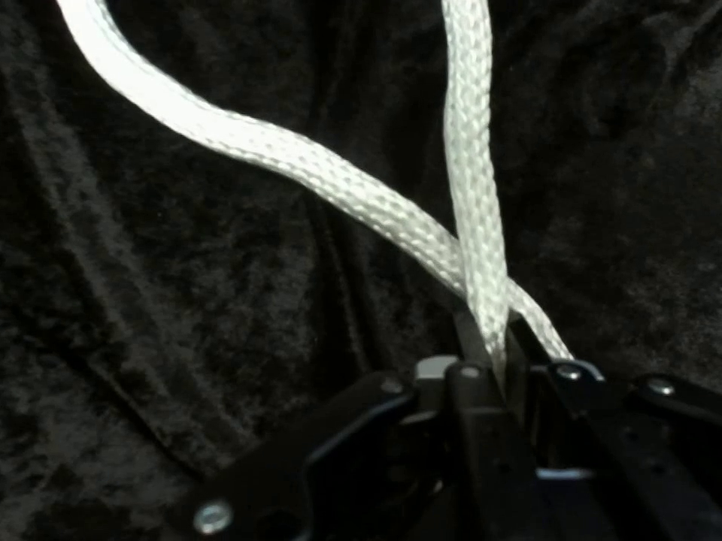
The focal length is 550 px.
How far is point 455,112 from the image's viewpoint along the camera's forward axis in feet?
0.473

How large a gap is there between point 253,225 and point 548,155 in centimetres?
9.9

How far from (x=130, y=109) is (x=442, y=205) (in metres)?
0.109

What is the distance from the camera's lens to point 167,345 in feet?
0.615

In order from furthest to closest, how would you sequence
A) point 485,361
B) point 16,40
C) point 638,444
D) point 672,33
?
point 16,40 → point 672,33 → point 485,361 → point 638,444

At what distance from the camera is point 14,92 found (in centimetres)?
19.2

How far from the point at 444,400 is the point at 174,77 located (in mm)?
140

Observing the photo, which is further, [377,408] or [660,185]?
[660,185]

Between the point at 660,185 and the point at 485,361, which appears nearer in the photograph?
the point at 485,361

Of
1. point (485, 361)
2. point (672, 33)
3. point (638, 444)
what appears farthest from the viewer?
point (672, 33)

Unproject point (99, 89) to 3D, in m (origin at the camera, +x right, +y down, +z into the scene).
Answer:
(-0.087, -0.061, 0.189)

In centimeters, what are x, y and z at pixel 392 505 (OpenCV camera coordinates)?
(0.7, 5.1, 11.9)

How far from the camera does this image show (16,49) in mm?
192

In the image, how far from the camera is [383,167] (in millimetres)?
180

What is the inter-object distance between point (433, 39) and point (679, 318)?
11.9cm

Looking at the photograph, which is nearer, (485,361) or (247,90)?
(485,361)

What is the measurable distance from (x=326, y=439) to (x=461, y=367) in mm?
40

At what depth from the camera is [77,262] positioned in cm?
19.0

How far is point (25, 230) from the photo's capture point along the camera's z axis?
192 millimetres

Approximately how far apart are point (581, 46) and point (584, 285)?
0.251ft

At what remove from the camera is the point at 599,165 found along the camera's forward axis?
0.173 m

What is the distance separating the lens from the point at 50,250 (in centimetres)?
19.1

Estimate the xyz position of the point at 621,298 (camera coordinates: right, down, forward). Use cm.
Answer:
(8.4, 0.9, 17.3)
